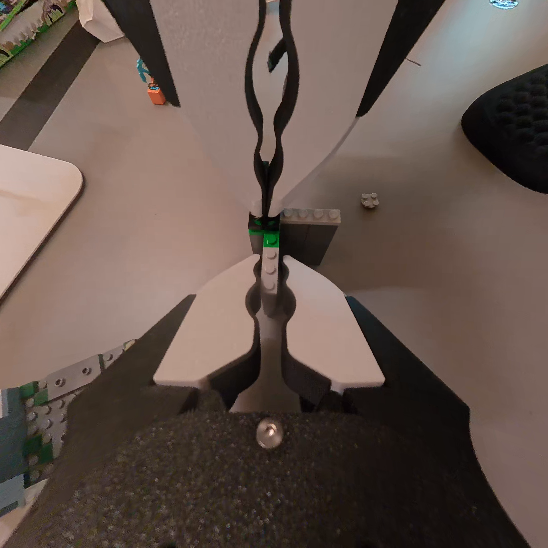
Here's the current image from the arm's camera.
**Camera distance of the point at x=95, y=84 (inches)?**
About 10.1 inches from the camera.

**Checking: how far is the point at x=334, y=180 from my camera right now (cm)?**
21.2 centimeters or so.

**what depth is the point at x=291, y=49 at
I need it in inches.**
About 2.6 inches.

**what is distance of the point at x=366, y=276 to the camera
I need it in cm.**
I'd estimate 18.0 centimeters.

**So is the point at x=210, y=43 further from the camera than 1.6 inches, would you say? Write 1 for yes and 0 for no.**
1

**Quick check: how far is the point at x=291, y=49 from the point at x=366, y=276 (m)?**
About 0.148 meters, straight-line.

